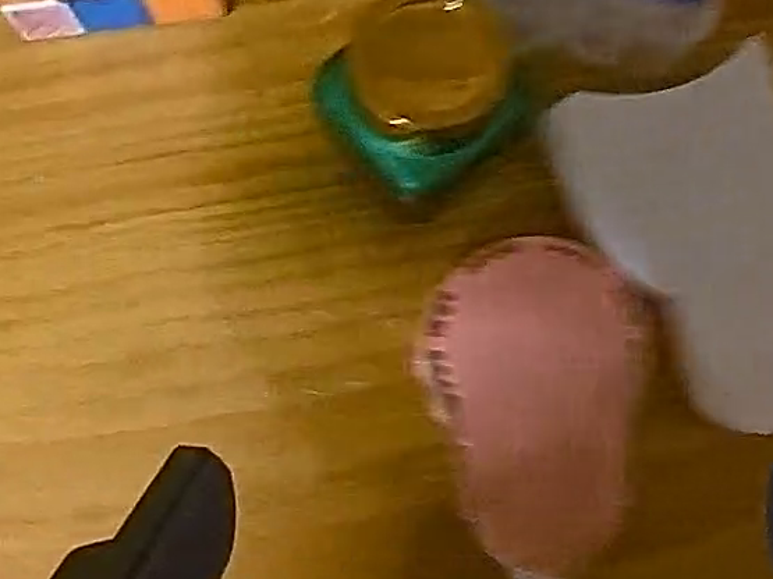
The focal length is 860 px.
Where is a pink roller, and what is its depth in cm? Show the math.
Location: (532, 337)
Endpoints: (498, 562), (550, 238)
Size in the image = √((550 - 498)² + (562 - 238)²) = 328 px
Real size ≈ 6.9 cm
Distance from the camera = focal length × real size / size in the image = 860 × 6.9 / 328 = 18.1 cm
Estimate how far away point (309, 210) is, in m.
0.194
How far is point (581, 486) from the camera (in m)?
0.171
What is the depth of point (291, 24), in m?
0.204
